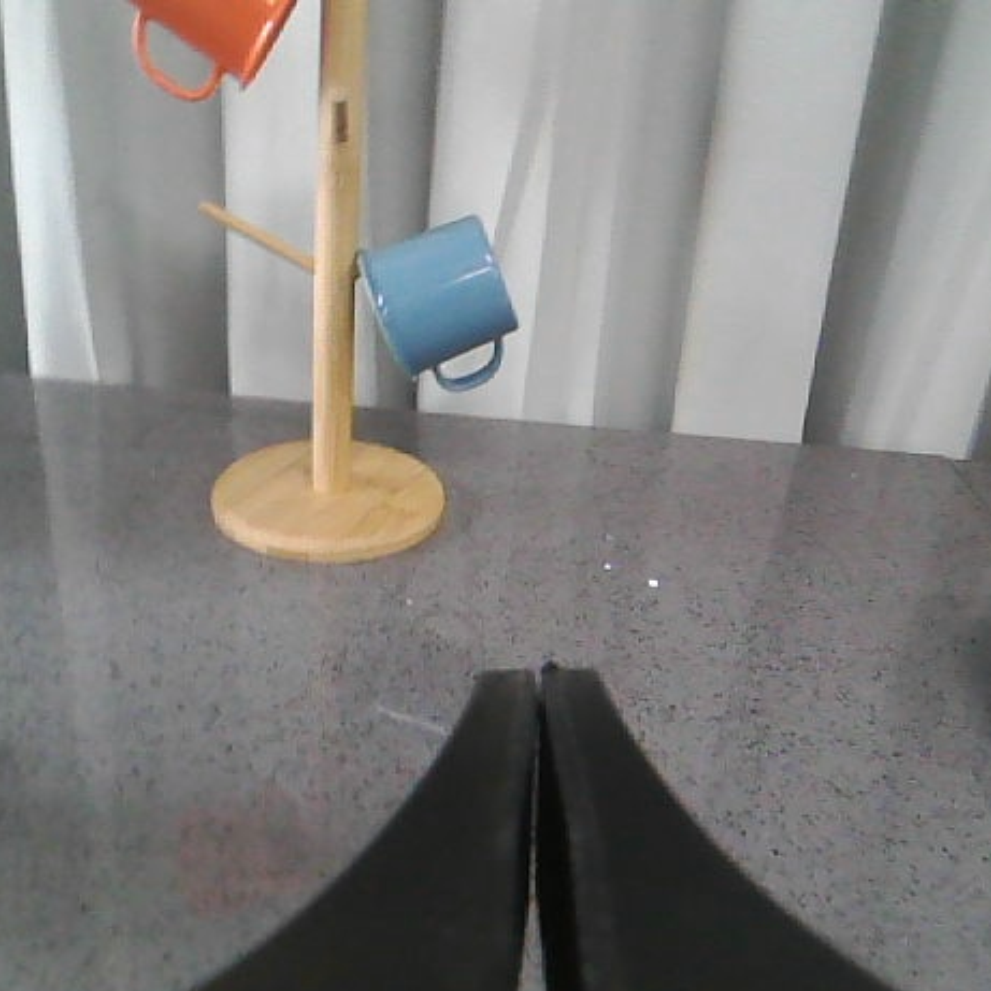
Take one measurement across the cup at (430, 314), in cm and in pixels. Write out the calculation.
Physical size: about 7.0 cm
Opposite edges: (381, 332), (506, 288)
Size in the image = sqrt((506 - 381)^2 + (332 - 288)^2) = 133 px
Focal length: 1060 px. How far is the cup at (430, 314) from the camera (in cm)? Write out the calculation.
Depth = focal length * physical size / size in the image = 1060 * 7.0 / 133 = 55.8 cm
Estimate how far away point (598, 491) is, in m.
0.670
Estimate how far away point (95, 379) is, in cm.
74.6
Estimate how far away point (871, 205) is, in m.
0.717
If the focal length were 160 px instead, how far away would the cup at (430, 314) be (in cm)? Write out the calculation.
Depth = focal length * physical size / size in the image = 160 * 7.0 / 133 = 8.4 cm
